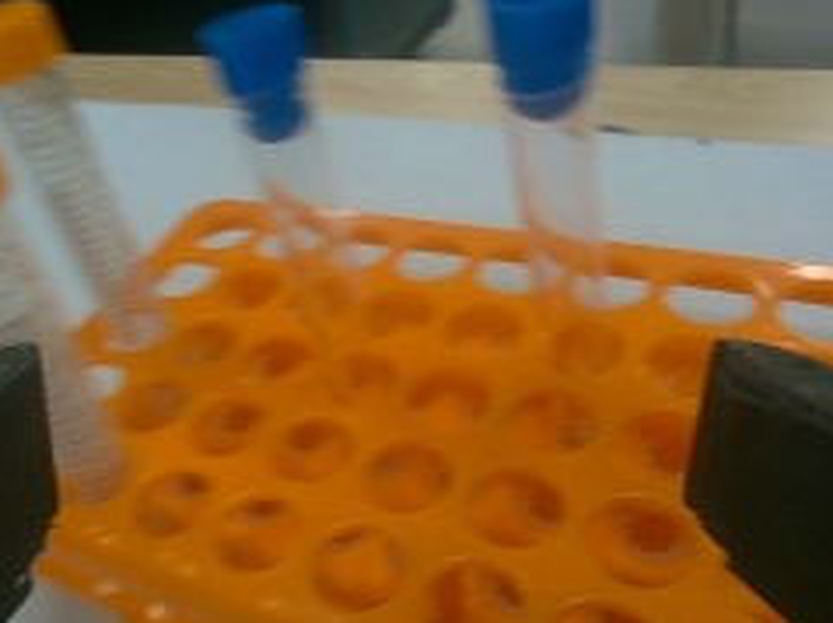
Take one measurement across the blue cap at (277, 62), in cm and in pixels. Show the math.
Real size ≈ 1.6 cm
Edge pixels: (228, 91), (307, 46)
Size in the image = √((307 - 228)² + (91 - 46)²) = 91 px
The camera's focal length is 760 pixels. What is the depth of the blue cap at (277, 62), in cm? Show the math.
Depth = focal length × real size / size in the image = 760 × 1.6 / 91 = 13.4 cm
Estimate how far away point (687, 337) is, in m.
0.164
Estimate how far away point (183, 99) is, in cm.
48.0
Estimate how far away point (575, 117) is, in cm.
12.1
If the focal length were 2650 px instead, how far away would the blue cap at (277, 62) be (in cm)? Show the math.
Depth = focal length × real size / size in the image = 2650 × 1.6 / 91 = 46.6 cm
